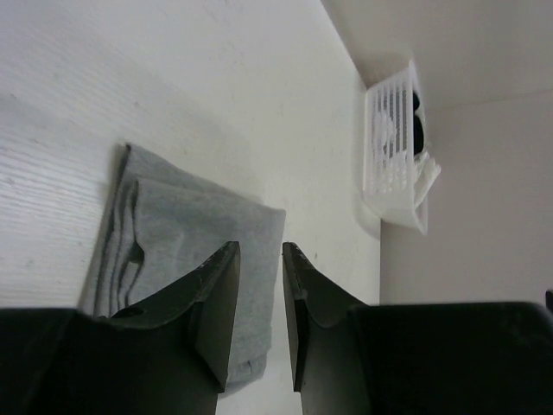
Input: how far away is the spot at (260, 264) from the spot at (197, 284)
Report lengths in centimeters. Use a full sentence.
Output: As the crow flies, the spot at (197, 284) to the spot at (260, 264) is 23.8cm.
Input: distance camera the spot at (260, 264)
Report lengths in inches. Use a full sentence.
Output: From the viewpoint of this photo, the spot at (260, 264) is 13.0in away.
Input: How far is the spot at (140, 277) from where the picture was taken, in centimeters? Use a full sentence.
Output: The spot at (140, 277) appears at a camera distance of 22.5cm.
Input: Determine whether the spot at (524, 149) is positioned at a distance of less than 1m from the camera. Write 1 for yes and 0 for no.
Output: 1
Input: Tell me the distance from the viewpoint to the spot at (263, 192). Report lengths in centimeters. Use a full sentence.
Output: The z-distance from the camera to the spot at (263, 192) is 38.3cm.
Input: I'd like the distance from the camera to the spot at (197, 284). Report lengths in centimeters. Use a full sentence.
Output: The distance from the camera to the spot at (197, 284) is 9.4cm.
